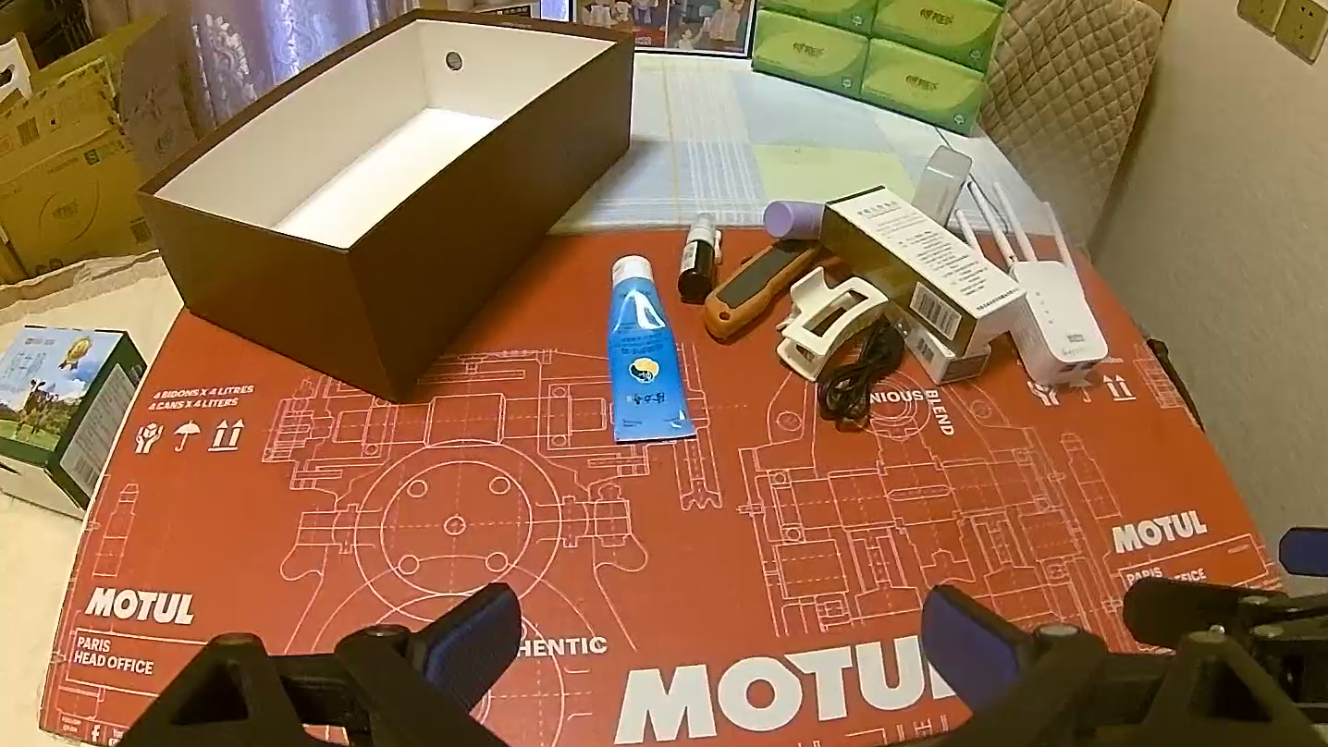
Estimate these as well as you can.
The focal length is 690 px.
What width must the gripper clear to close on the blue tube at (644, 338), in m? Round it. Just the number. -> 0.04
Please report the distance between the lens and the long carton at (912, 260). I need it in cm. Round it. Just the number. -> 43
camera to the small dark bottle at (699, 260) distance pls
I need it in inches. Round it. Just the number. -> 18
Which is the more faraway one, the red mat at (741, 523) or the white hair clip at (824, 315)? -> white hair clip
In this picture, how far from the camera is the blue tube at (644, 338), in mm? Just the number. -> 424
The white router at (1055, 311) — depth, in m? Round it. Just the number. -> 0.44
